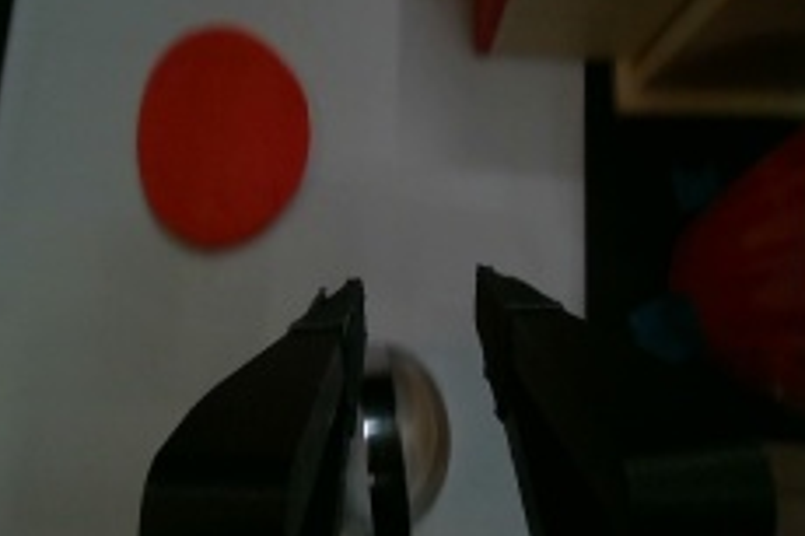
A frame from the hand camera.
- width (the flat red dough disc): 8.0 cm.
- viewer distance to the flat red dough disc: 25.8 cm.
